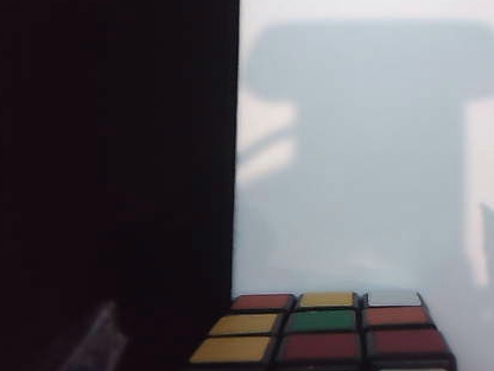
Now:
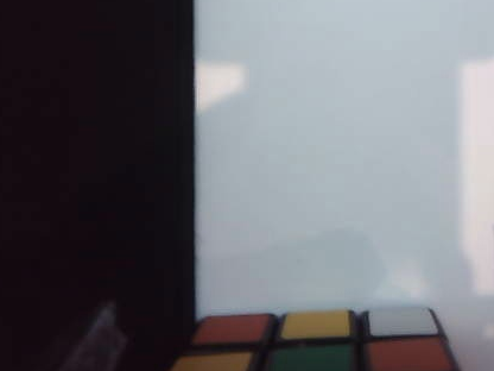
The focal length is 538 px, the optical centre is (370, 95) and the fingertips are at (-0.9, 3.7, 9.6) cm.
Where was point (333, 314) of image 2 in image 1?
[340, 294]
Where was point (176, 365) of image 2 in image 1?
[214, 327]
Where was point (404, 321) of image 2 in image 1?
[396, 299]
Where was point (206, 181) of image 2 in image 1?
[245, 189]
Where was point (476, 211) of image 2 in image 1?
[474, 213]
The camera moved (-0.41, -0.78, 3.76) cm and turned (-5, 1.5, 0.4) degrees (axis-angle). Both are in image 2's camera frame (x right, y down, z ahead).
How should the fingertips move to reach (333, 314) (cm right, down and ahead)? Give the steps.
Same point in image 1: (340, 294)
Lens distortion: small
With the camera's turn undone = (340, 294) rotated by (5, -1.5, -0.4) degrees = (328, 243)
Parallax in y = 243 - 314 = -71 px
Pixels from centre = 243 - 95 = 148 px
Depth = (focal length * move down - pixels from centre * move ahead) / parallax = (538 * (-0.78) - 148 * 3.76) / (-71) = (-419.64 - 556.48) / (-71) = -976.12 / (-71) = 13.7 cm
Right of the camera = (x - centre x) * depth / focal length = (333 - 370) * 13.7 / 538 = -0.9 cm
Down from the camera = (y - centre y) * depth / focal length = (314 - 95) * 13.7 / 538 = 5.6 cm
Offset = (right, down, depth) - fingertips = (-0.9, 5.6, 13.7) - (-0.9, 3.7, 9.6) = (0.0, 1.9, 4.1) cm
Would the fingertips close on that exact spot? no
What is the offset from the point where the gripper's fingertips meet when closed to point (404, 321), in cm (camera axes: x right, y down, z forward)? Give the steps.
Same point in image 1: (396, 299)
Lens distortion: small
With the camera's turn undone = (396, 299) rotated by (5, -1.5, -0.4) degrees = (383, 247)
Parallax in y = 247 - 321 = -74 px
Pixels from centre = 247 - 95 = 152 px
Depth = (focal length * move down - pixels from centre * move ahead) / parallax = (538 * (-0.78) - 152 * 3.76) / (-74) = (-419.64 - 571.52) / (-74) = -991.16 / (-74) = 13.4 cm
Right of the camera = (x - centre x) * depth / focal length = (404 - 370) * 13.4 / 538 = 0.8 cm
Down from the camera = (y - centre y) * depth / focal length = (321 - 95) * 13.4 / 538 = 5.6 cm
Offset = (right, down, depth) - fingertips = (0.8, 5.6, 13.4) - (-0.9, 3.7, 9.6) = (1.7, 1.9, 3.8) cm
Would the fingertips close on that exact spot? no
